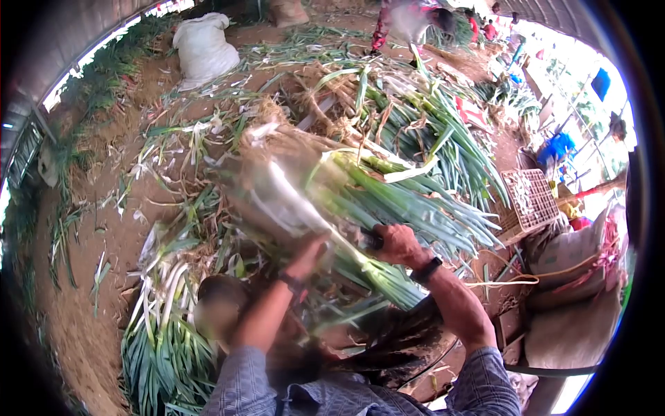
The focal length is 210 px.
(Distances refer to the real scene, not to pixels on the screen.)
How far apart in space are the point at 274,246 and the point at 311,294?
262mm

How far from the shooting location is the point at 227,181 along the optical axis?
3.450 feet

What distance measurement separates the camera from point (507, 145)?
1.155 m

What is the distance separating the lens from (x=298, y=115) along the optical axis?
49.56 inches

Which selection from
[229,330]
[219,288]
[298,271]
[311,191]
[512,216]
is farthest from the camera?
[512,216]

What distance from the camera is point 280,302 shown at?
1.364 ft

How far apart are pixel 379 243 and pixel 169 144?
4.674 ft

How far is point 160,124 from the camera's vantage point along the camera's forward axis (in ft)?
3.966

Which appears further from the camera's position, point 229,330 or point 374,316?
point 374,316

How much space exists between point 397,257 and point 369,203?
21.9cm

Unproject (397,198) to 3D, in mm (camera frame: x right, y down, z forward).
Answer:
(216, -3, 556)

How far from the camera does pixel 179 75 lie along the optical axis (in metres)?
1.378

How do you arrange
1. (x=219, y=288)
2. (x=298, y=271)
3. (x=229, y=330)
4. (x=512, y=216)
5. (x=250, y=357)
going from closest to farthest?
1. (x=250, y=357)
2. (x=229, y=330)
3. (x=219, y=288)
4. (x=298, y=271)
5. (x=512, y=216)

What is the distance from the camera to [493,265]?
0.800m

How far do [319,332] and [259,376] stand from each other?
1.953 feet

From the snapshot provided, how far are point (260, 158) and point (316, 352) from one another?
55.4 cm

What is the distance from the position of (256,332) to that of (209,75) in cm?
183.8

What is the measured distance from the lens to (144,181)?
101.8cm

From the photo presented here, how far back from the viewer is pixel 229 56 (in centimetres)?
145.4

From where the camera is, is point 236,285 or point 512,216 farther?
point 512,216

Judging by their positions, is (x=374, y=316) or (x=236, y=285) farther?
(x=374, y=316)

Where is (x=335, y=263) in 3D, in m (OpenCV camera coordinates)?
(0.045, 0.173, 0.560)

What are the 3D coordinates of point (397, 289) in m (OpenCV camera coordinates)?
(0.227, 0.257, 0.542)
